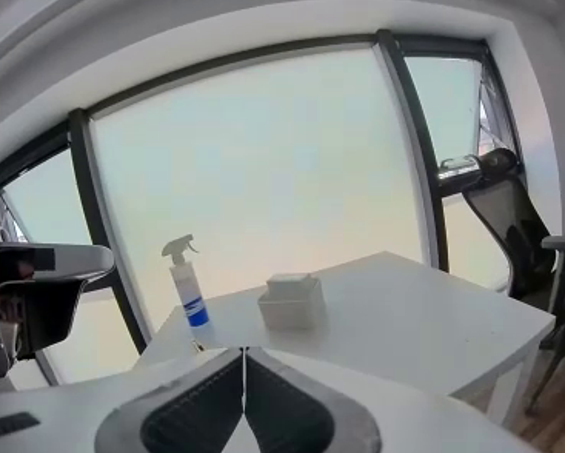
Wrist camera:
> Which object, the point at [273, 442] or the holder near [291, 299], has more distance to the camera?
The holder near [291, 299]
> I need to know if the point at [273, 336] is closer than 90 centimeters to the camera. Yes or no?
Yes
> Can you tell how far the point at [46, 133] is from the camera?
Roughly 84.9 centimeters
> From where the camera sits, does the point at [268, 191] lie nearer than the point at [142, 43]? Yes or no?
No
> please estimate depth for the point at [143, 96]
Roughly 95.8 centimeters
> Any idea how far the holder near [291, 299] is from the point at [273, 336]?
Roughly 9.0 centimeters
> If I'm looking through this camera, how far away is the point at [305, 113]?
Roughly 109.6 centimeters
